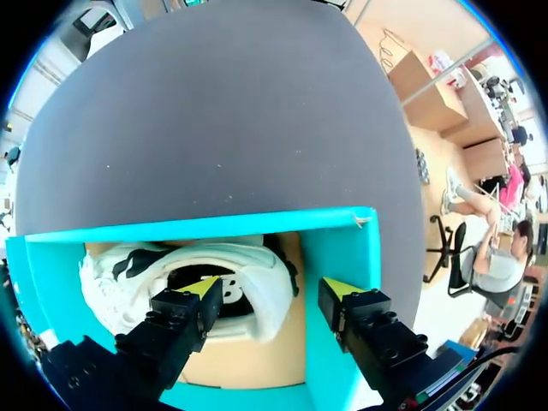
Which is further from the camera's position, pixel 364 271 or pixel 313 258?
pixel 313 258

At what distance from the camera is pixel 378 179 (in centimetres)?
22.8

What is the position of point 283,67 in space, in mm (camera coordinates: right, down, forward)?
(18, -227, 224)

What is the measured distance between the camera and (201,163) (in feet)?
0.680

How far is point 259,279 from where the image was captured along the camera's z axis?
0.109m

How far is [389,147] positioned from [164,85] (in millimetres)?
379

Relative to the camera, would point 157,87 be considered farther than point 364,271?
Yes

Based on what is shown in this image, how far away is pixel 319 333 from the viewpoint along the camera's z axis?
15.5cm

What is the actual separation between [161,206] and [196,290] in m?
0.161

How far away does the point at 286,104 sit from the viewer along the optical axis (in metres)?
0.220

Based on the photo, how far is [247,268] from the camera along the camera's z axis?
112 mm

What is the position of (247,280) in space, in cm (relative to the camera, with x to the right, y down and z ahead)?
(-1.6, 4.5, 10.7)

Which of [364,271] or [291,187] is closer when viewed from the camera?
[364,271]

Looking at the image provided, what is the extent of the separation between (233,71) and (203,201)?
206 mm

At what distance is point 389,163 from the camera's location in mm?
232

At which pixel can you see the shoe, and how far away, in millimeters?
(249,274), 110 millimeters

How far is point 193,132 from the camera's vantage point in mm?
208

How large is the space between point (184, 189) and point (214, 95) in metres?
0.141
